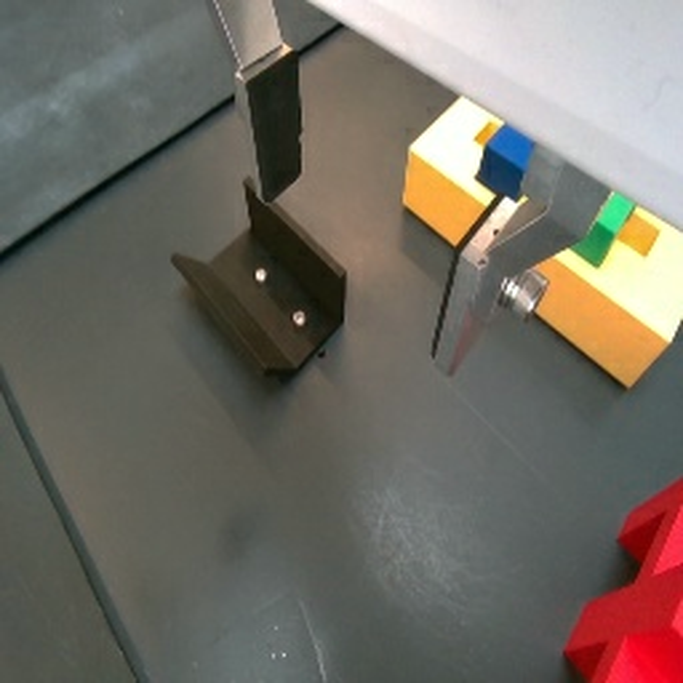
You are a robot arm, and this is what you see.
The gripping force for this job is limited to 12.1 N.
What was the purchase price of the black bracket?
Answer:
The photo cannot show its price.
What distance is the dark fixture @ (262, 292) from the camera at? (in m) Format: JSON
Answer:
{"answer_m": 0.367}
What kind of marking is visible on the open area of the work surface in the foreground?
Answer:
Pale scuffs and scratches.
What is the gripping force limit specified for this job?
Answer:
12.1 N
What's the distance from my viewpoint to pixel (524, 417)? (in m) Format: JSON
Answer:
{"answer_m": 0.321}
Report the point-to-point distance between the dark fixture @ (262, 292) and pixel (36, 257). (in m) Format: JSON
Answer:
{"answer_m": 0.223}
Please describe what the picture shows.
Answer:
Two gripper fingers extend over a dark work surface holding a black bracket, a yellow block with blue and green pieces, and part of a red object.
